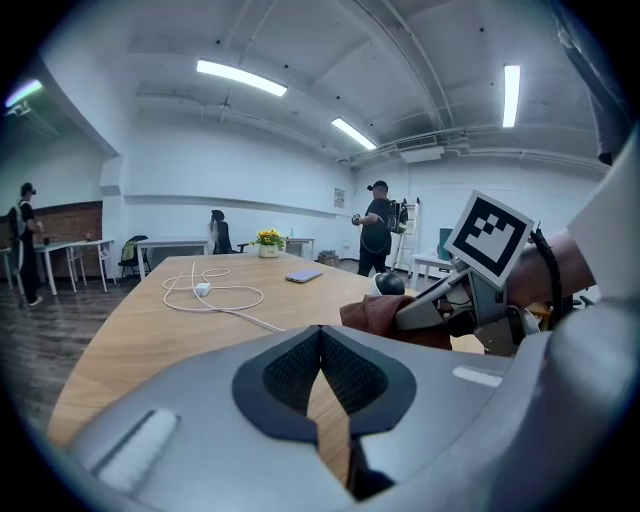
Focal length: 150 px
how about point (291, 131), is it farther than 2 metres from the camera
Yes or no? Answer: yes
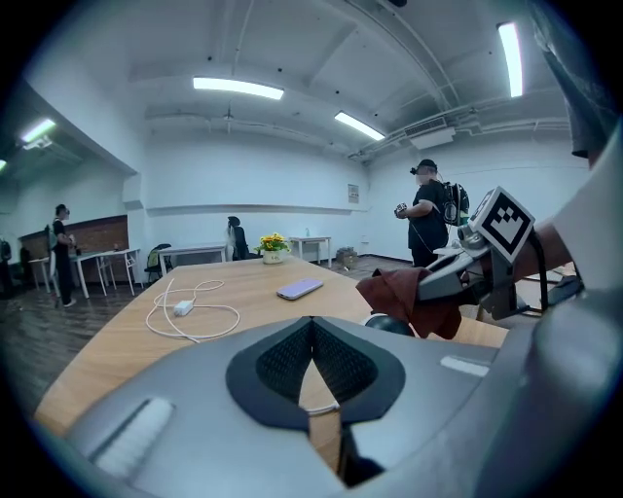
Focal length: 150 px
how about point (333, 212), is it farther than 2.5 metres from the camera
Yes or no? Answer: yes
